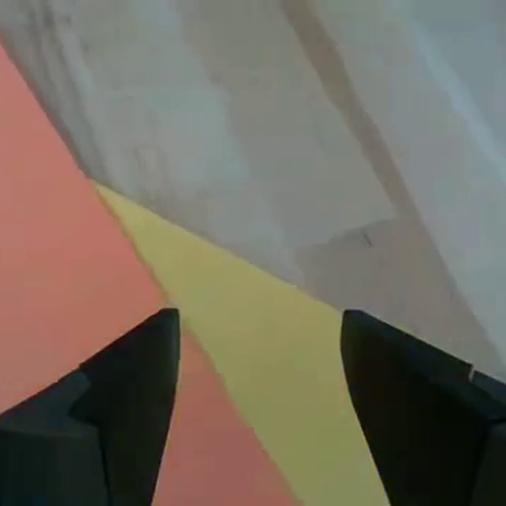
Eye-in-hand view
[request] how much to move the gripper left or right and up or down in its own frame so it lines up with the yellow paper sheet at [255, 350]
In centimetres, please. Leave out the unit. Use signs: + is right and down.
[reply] -0.1, 2.7
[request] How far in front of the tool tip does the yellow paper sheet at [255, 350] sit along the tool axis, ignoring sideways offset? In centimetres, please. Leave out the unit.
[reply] 3.4
